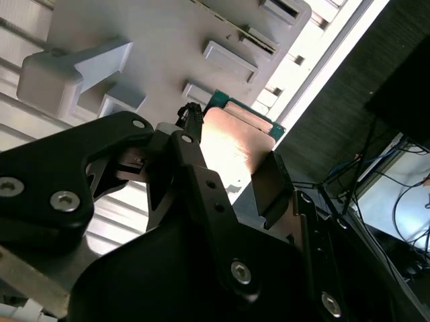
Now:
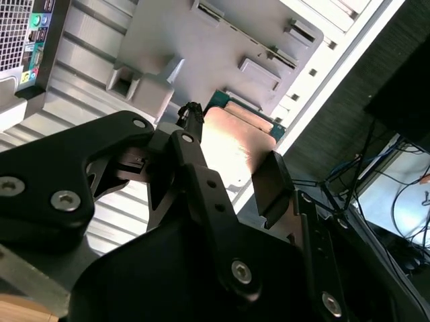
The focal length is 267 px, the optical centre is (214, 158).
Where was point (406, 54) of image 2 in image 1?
[410, 47]
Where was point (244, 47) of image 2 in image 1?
[207, 27]
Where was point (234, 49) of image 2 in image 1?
[196, 30]
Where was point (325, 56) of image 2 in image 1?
[314, 39]
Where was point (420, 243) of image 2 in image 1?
[423, 248]
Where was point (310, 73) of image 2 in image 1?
[296, 61]
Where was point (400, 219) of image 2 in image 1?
[402, 222]
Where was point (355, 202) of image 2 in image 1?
[354, 205]
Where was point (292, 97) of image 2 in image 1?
[274, 92]
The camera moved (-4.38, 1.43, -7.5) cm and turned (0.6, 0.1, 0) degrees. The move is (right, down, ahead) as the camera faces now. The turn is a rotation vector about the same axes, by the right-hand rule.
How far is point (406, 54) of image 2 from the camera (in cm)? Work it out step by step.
In image 1: (410, 47)
Lens distortion: small
With the camera's turn undone = (410, 47) rotated by (-0.6, -0.1, 0) degrees = (408, 50)
Parallax in y = 50 - 54 = -4 px, too small to triangulate
Estimated depth: about 112.5 cm
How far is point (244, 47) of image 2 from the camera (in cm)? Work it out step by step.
In image 1: (207, 27)
Lens distortion: small
With the camera's turn undone = (207, 27) rotated by (-0.6, -0.1, 0) degrees = (207, 30)
Parallax in x = 207 - 244 = -37 px
Pixels from centre = 207 - 214 = -7 px
Depth = (focal length * move right - pixels from centre * move ahead) / parallax = (267 * (-4.38) - (-7) * (-7.5)) / (-37) = (-1169.46 - 52.5) / (-37) = -1221.96 / (-37) = 33.0 cm
